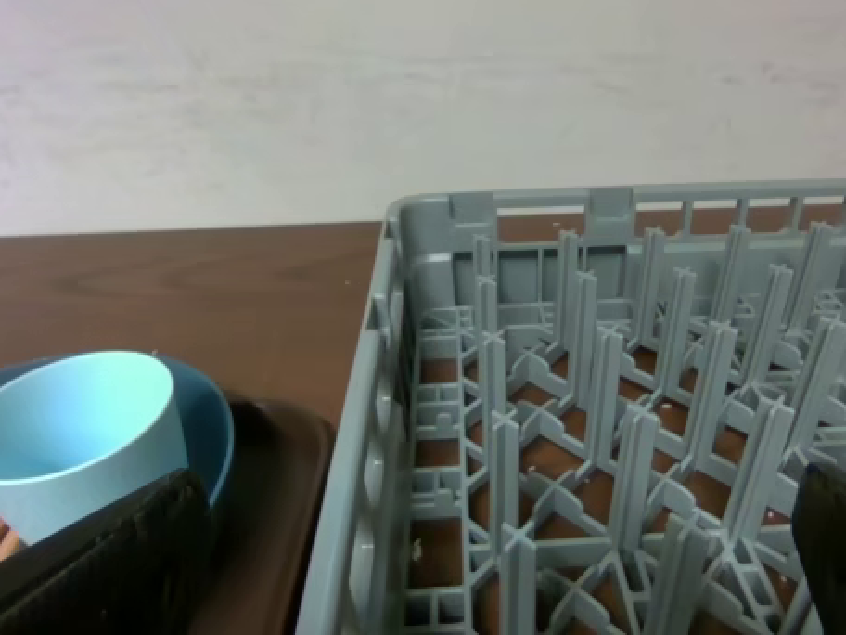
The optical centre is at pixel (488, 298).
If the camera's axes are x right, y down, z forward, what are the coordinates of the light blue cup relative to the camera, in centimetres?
[-18.8, 6.3, 26.9]
